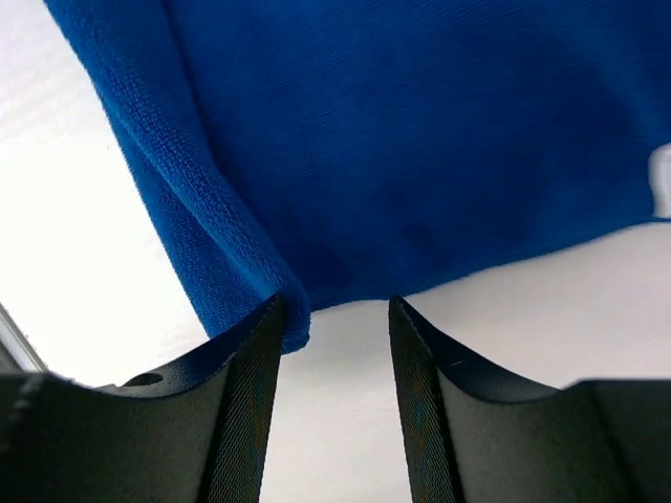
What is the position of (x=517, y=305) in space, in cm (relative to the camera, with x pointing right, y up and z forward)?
(7.4, -2.1, 17.0)

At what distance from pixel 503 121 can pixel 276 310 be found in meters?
0.101

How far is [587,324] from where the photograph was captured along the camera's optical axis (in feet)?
0.558

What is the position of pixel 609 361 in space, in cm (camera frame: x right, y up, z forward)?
(11.6, -4.6, 17.4)

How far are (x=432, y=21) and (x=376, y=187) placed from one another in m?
0.058

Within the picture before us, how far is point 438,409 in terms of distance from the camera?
0.075 m

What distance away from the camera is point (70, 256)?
18.1 centimetres

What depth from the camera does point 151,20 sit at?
0.439ft

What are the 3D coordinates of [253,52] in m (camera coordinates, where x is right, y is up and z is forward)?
(-0.030, 0.070, 0.141)

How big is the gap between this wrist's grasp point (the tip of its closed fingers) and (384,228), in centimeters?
3.3

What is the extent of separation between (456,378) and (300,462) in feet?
0.540

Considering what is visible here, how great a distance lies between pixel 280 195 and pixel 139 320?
9.4cm

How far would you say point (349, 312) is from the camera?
0.178 metres

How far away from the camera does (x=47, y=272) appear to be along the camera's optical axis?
18.6cm

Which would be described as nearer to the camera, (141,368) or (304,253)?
(304,253)

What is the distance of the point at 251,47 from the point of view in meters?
0.141

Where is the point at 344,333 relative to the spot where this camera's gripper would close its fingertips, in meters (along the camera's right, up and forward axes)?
(0.003, -0.018, 0.033)

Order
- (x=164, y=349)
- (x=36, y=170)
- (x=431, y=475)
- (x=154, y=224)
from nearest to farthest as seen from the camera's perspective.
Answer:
(x=431, y=475)
(x=154, y=224)
(x=36, y=170)
(x=164, y=349)

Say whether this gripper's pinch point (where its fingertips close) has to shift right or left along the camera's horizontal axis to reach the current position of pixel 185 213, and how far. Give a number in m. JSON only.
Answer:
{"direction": "left", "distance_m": 0.055}

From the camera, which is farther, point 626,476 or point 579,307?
point 579,307

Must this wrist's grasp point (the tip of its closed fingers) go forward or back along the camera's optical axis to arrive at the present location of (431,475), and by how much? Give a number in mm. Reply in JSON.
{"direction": "back", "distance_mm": 68}

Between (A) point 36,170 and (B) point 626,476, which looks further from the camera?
(A) point 36,170

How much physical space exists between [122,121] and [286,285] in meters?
0.076

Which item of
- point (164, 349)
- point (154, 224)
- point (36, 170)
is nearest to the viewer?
point (154, 224)

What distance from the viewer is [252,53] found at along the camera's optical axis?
5.56 inches

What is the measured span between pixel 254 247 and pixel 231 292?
2.4cm

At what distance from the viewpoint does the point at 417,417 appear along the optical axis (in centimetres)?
9.4
